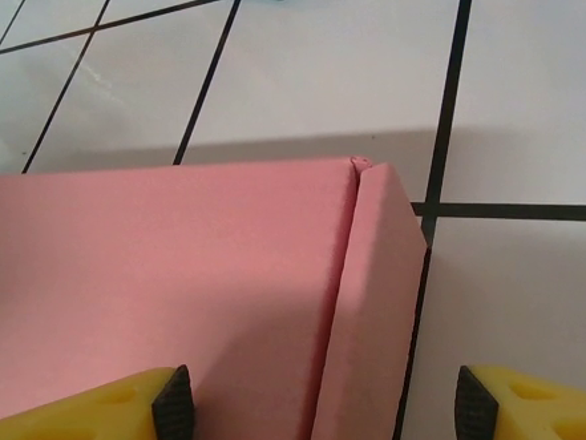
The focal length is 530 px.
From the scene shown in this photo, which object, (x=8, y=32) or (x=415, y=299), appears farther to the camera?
(x=8, y=32)

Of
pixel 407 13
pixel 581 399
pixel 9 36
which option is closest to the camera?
pixel 581 399

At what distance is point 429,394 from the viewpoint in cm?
11.7

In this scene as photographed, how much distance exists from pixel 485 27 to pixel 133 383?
0.438 ft

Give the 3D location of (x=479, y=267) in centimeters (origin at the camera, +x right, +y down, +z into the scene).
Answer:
(4.4, 1.1, 12.3)

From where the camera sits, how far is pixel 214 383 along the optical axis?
96mm

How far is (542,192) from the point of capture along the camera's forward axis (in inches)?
4.82

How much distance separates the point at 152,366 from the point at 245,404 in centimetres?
2.4

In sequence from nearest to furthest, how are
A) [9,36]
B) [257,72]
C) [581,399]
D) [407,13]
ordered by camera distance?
1. [581,399]
2. [407,13]
3. [257,72]
4. [9,36]

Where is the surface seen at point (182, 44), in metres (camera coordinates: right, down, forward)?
(-0.048, -0.077, 0.228)

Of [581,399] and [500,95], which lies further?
[500,95]

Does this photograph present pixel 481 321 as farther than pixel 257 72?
No

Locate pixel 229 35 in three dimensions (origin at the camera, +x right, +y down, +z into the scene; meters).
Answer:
(-0.026, -0.076, 0.213)

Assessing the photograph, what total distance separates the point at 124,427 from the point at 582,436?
6.1 cm

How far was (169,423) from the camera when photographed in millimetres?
83

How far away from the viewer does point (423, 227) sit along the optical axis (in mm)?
135

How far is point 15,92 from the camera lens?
0.293 m

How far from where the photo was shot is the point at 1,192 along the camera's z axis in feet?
0.536

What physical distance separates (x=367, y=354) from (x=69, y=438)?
50 millimetres

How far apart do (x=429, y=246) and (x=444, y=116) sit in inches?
1.54

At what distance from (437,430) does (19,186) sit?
134 millimetres

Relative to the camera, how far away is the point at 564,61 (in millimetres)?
133

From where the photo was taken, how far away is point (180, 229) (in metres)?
0.116
